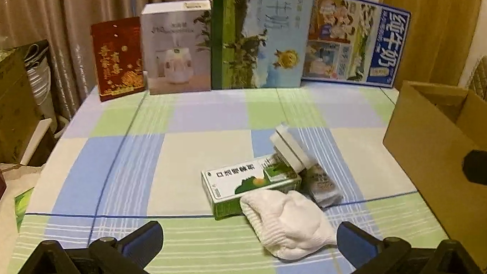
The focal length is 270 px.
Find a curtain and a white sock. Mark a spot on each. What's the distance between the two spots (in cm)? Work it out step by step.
Curtain: at (61, 4), depth ~ 96.1 cm
White sock: at (290, 223), depth ~ 26.8 cm
Gap in the image plane ~ 136.3 cm
Depth gap = 96.1 - 26.8 = 69.3 cm
Distance = sqrt(gap in the image plane**2 + depth gap**2) = sqrt(136.3**2 + 69.3**2) = 152.9 cm
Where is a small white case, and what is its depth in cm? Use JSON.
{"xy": [290, 146], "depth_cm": 30.1}
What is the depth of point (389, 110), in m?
0.545
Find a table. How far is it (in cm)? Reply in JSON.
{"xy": [122, 161], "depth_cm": 37.4}
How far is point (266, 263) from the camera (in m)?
0.271
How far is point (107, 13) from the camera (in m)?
1.094
